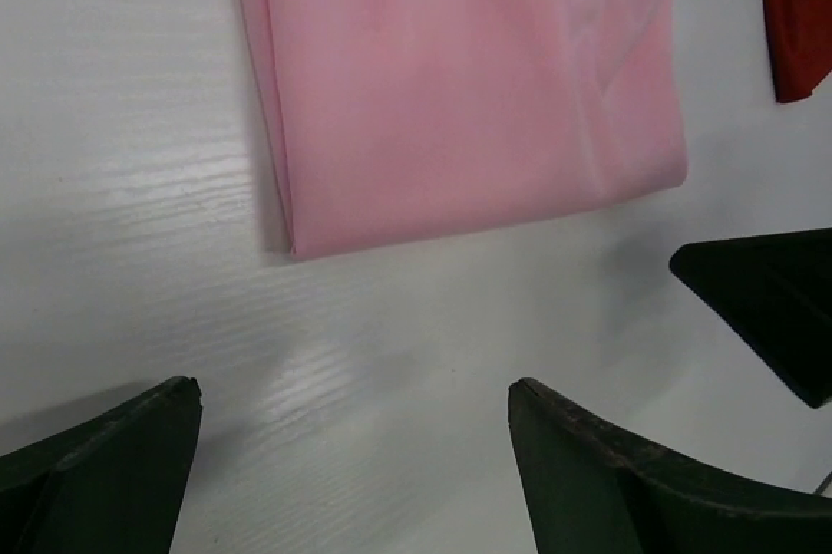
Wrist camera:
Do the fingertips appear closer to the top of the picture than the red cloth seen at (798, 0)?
No.
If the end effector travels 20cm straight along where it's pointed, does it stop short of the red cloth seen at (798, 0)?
Yes.
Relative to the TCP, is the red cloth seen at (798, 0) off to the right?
Yes.
